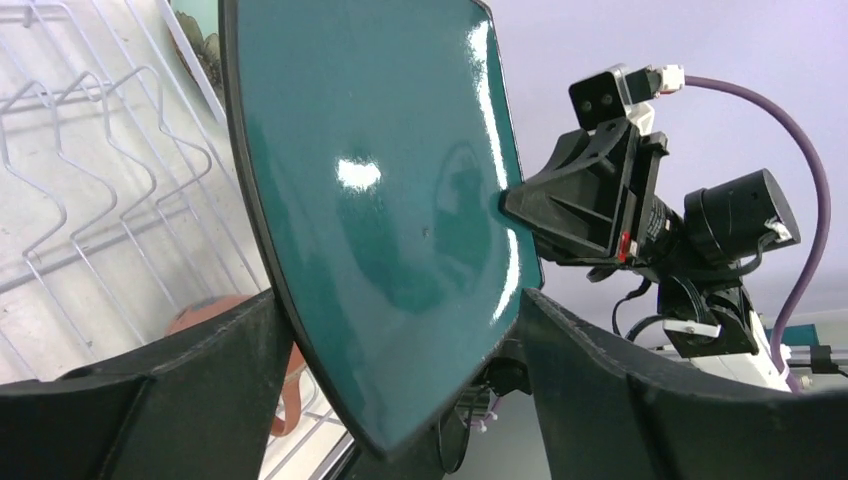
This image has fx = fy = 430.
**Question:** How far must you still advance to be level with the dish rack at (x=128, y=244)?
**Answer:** ~13.2 centimetres

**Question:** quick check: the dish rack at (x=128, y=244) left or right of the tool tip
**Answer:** left

